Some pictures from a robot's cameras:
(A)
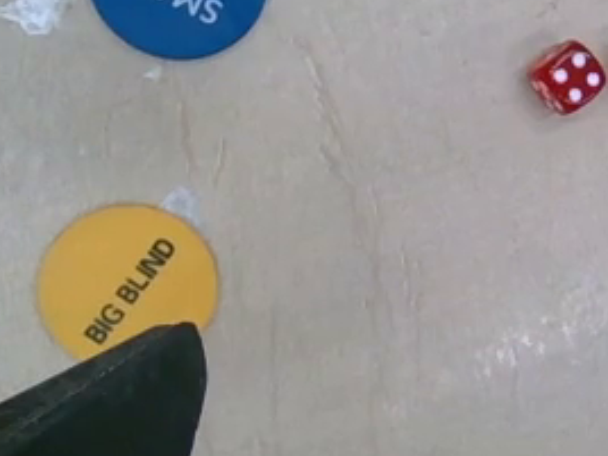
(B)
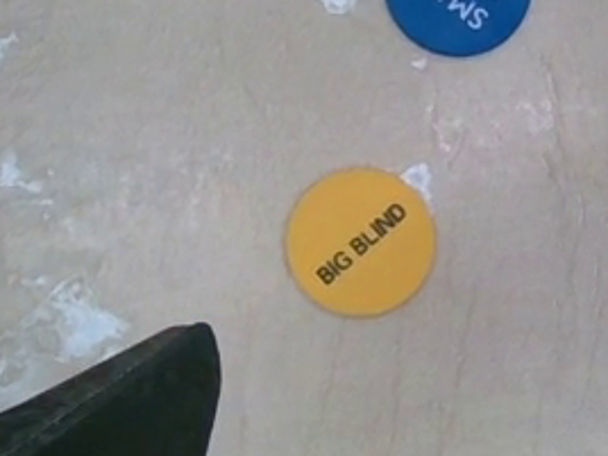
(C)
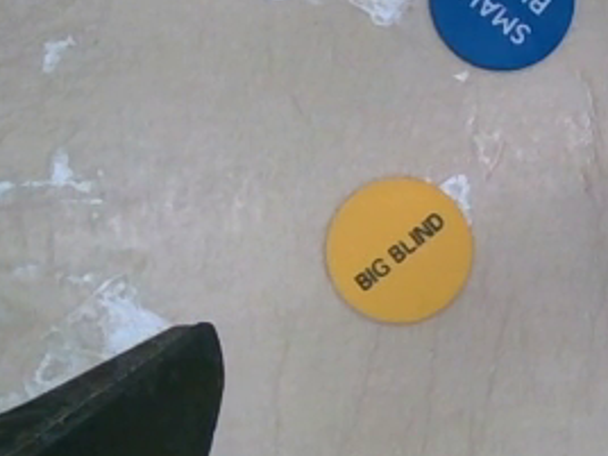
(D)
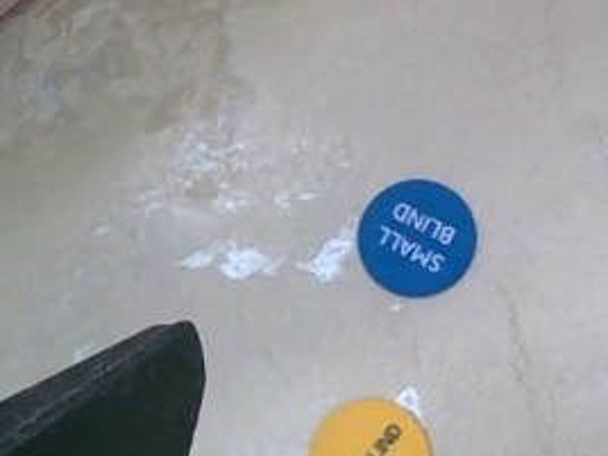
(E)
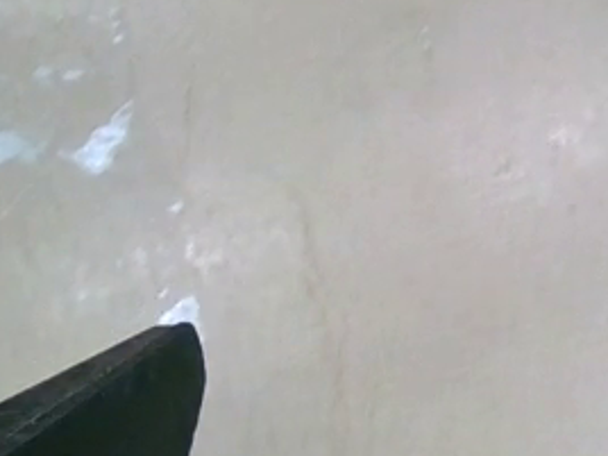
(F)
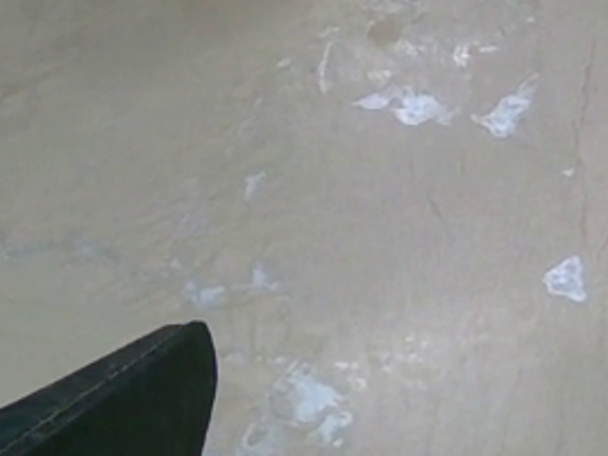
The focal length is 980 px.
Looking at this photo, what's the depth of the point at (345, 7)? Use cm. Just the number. 41.2
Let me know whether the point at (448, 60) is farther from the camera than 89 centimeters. No
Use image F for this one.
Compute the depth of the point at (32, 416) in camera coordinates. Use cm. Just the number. 11.3
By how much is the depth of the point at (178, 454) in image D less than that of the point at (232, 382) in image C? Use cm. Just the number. 19.0
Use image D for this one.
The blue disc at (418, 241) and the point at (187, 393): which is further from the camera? blue disc at (418, 241)
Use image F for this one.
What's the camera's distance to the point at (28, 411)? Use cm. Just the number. 11.6
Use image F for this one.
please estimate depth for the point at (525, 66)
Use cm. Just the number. 38.2
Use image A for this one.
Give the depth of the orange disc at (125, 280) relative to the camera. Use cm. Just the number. 29.7
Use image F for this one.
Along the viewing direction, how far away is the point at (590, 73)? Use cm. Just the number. 37.3
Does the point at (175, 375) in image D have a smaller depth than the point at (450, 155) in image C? Yes
